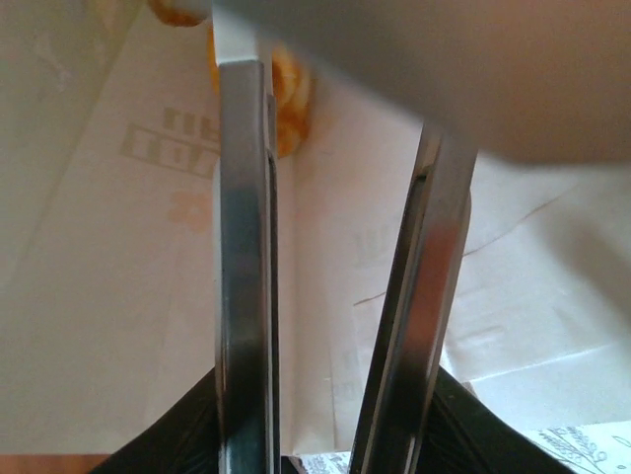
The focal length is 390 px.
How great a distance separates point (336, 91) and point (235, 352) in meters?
0.175

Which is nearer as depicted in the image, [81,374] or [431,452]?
[431,452]

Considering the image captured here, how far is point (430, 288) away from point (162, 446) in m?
0.050

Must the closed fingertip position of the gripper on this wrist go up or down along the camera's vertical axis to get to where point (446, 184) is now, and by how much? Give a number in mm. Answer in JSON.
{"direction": "up", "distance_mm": 42}

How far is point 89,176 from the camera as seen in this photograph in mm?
172

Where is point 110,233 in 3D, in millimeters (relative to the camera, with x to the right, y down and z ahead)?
(-90, -3, 166)

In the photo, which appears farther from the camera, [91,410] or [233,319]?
[91,410]

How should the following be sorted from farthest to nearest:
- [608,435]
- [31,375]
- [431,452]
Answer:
[608,435], [31,375], [431,452]

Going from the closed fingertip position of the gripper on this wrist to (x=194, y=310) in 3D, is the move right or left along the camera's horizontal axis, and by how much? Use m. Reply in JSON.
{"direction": "left", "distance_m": 0.055}

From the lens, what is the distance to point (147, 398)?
142 millimetres

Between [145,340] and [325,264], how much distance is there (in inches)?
3.22

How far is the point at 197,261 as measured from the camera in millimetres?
178

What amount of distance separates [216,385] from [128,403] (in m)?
0.092

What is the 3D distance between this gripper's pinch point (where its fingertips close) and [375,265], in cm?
7.0

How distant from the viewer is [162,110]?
202 millimetres

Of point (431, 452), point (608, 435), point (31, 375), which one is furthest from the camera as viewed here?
point (608, 435)

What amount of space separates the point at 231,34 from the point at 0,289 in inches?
5.34

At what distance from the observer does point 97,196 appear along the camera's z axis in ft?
0.559

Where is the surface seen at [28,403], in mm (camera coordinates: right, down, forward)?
(-94, 53, 124)

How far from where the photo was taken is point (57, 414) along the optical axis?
4.95 inches

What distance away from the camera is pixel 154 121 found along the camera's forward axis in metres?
0.197

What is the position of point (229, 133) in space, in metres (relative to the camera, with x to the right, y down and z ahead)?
(-0.015, -0.018, 0.066)

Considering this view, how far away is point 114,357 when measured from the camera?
0.143m

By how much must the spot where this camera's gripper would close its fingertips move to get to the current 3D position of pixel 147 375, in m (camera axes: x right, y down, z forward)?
(-0.067, 0.019, 0.050)

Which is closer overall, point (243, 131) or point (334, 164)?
point (243, 131)

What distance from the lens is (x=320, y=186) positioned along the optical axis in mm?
197

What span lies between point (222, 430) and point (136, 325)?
0.343ft
